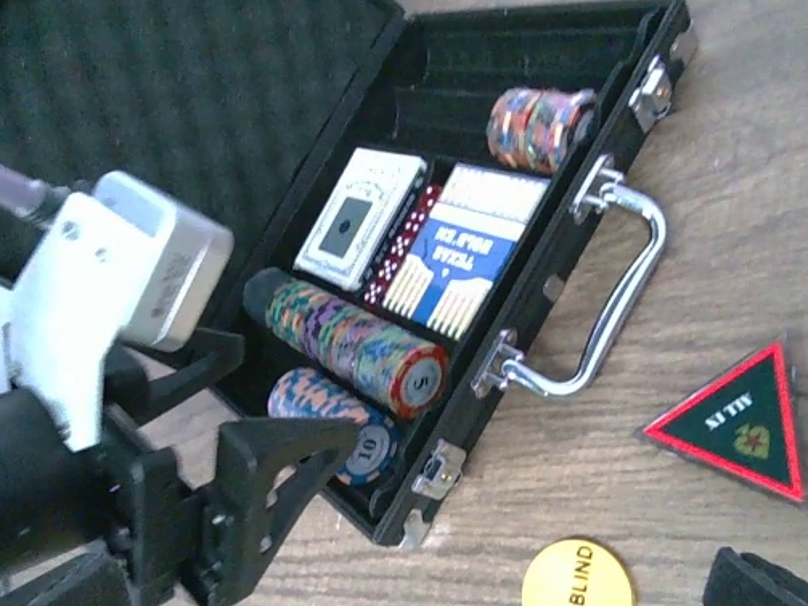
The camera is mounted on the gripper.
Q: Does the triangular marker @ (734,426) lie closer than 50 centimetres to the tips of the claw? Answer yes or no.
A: yes
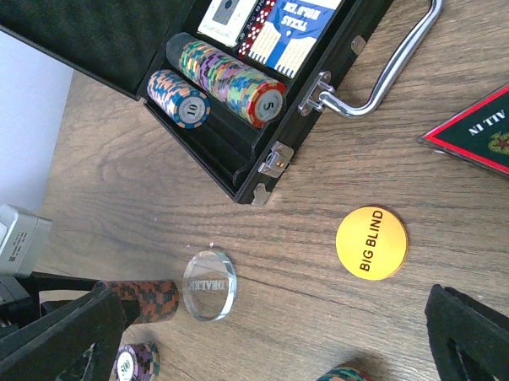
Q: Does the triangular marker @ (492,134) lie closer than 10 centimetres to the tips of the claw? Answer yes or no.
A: no
